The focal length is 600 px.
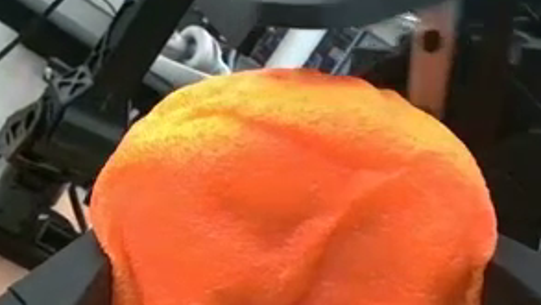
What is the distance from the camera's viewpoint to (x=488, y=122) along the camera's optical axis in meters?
0.159

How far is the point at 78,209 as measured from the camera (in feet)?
1.962

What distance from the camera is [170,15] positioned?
483 mm

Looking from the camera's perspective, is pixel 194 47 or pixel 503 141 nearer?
pixel 503 141

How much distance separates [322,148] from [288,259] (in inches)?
0.63

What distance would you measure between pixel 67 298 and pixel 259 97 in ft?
0.120

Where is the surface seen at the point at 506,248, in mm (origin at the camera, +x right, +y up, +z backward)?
(35, -14, -93)

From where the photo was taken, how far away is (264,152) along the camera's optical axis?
82mm

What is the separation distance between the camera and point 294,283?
83mm

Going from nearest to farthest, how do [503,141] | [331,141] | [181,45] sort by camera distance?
1. [331,141]
2. [503,141]
3. [181,45]

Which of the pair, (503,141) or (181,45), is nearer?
(503,141)

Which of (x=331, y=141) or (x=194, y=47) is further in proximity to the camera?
(x=194, y=47)

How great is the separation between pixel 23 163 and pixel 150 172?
480 mm

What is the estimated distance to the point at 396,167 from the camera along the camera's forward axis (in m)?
0.082

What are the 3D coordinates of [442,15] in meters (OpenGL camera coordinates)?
(0.042, 0.034, -0.150)

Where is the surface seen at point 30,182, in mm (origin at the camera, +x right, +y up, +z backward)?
(-217, -27, -529)

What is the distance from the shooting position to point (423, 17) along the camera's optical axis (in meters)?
0.152

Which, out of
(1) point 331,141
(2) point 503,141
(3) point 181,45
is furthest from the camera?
(3) point 181,45

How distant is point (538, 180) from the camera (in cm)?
16.6

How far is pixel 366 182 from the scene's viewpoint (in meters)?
0.083

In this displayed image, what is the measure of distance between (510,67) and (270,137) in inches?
3.91

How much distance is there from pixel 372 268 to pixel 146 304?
32mm
